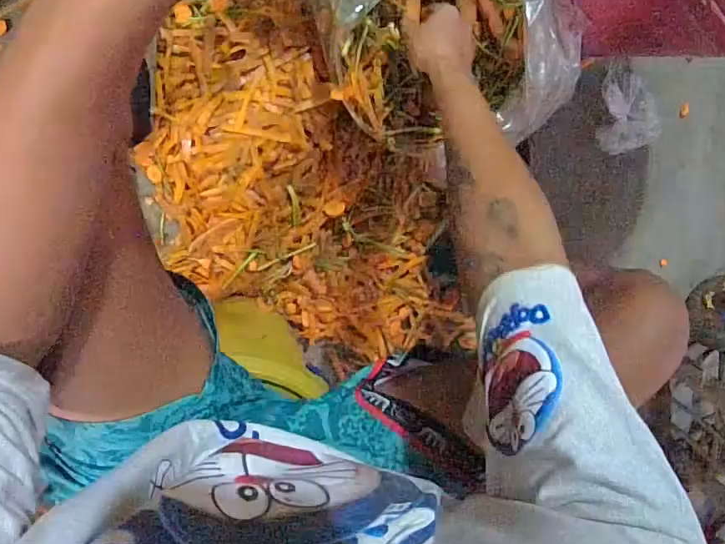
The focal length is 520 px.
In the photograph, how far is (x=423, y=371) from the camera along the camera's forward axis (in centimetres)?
52.7

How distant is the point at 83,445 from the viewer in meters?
0.346

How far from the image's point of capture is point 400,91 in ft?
2.139

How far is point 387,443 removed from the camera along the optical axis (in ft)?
1.567

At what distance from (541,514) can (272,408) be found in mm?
299

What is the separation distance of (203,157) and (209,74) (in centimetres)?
12.0

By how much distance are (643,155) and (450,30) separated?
695mm

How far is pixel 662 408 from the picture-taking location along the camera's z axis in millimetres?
1277

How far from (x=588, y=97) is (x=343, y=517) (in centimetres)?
91.0

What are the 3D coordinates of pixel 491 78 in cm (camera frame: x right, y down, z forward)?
(18.7, -25.6, 65.5)

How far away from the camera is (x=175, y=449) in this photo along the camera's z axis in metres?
0.335

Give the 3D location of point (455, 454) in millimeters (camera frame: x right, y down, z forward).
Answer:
(89, 165, 442)

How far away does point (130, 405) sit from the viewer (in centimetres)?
34.8

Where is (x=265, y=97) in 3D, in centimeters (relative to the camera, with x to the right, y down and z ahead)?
(-12.3, -22.7, 63.6)

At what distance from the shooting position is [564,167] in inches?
36.09

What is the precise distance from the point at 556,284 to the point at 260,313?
1.836 ft

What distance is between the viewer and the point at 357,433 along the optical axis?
0.477 m
